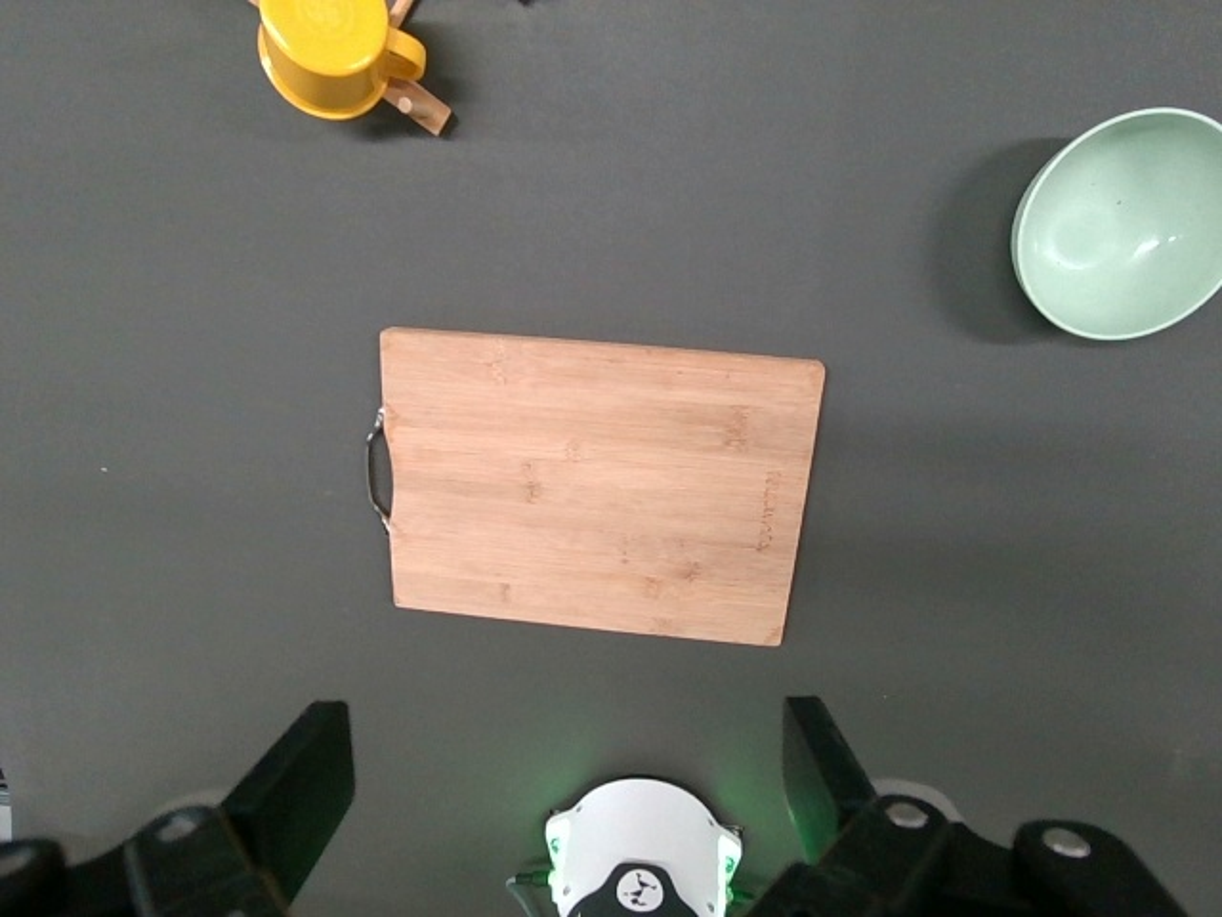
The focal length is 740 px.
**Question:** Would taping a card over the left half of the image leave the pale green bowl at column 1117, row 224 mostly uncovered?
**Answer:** yes

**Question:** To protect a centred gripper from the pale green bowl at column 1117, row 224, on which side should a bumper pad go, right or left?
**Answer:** right

